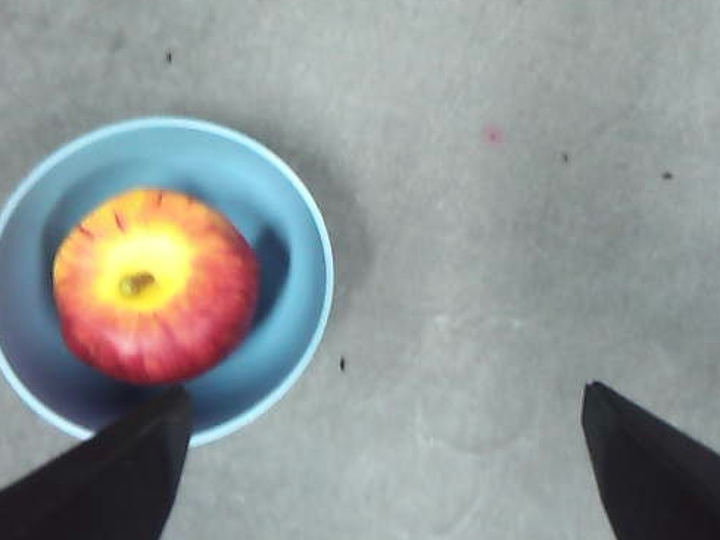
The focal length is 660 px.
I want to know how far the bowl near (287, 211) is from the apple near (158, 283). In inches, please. 2.5in
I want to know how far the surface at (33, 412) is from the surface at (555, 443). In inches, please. 8.8in
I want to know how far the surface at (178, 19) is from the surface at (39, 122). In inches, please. 3.2in
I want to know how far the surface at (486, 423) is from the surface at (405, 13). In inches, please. 8.0in
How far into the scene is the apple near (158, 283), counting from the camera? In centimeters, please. 23.1cm
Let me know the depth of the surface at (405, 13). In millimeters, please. 332mm
